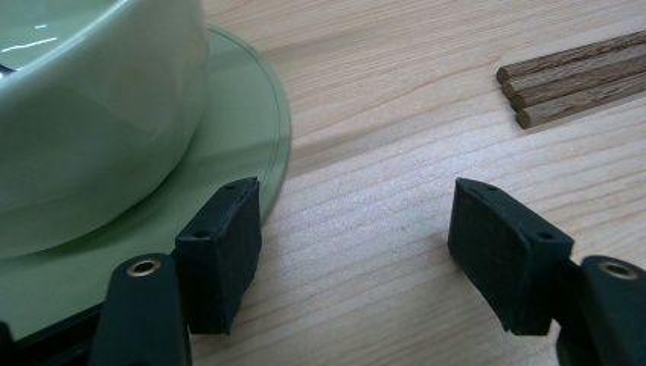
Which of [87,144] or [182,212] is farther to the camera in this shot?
[182,212]

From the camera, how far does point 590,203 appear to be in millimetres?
113

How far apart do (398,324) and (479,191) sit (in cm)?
4.4

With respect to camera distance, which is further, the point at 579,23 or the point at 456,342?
the point at 579,23

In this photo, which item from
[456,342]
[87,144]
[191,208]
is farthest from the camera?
[191,208]

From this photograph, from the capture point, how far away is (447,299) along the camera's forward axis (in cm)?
9.8

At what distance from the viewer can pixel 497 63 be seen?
14.9cm

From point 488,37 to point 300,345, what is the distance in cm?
15.8

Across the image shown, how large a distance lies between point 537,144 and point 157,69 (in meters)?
0.13

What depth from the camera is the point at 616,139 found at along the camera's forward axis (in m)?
0.13

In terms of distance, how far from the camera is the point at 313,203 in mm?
116

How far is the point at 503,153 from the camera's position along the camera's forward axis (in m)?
0.12

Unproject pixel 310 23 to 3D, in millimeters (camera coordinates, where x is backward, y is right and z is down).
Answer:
(-168, -7, -81)

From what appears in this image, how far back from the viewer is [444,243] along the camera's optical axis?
10.7 cm

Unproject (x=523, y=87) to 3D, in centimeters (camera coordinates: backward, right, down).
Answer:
(-13.4, 8.1, -3.9)

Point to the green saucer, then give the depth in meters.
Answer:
(244, 138), 0.127 meters

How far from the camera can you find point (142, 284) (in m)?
0.06

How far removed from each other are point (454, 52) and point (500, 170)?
0.07 metres
